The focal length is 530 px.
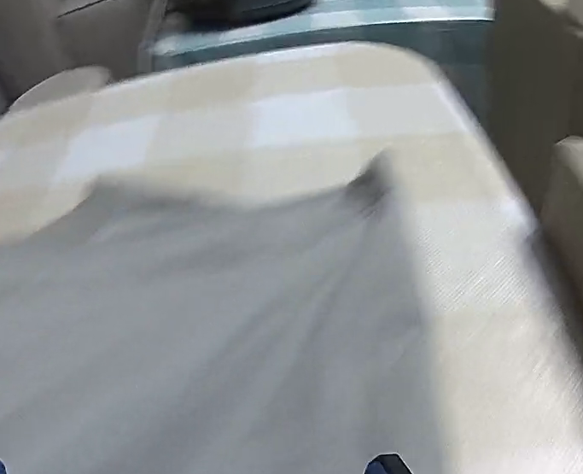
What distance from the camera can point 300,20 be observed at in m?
0.85

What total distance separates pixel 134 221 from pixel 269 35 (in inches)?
23.83

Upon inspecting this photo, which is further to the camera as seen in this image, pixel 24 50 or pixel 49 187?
pixel 24 50

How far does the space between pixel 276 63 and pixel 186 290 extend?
28.5 centimetres

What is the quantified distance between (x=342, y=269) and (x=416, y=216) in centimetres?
5.7

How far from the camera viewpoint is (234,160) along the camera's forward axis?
1.137 feet

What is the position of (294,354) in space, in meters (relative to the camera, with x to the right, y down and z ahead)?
(0.002, 0.051, 0.225)

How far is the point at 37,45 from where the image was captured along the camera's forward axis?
146.7 cm

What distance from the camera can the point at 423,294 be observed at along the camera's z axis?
0.24 meters

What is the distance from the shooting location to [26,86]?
159.1cm

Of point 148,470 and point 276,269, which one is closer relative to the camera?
point 148,470

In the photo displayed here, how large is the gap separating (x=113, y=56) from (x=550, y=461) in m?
1.64

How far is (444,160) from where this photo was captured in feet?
1.05

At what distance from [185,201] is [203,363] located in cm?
12.3

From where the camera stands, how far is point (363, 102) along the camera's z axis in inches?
15.26

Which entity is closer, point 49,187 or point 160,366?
point 160,366

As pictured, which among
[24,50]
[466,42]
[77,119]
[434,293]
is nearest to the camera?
[434,293]

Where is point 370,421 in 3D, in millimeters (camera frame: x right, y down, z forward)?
(33, 71, 197)

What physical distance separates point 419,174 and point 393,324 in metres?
0.12

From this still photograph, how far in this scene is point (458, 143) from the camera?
334mm

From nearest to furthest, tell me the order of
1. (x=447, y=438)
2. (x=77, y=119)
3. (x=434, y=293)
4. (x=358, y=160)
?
1. (x=447, y=438)
2. (x=434, y=293)
3. (x=358, y=160)
4. (x=77, y=119)

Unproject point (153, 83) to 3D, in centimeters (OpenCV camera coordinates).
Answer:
(-12.9, -15.4, 48.8)

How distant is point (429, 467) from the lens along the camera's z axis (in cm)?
17.7
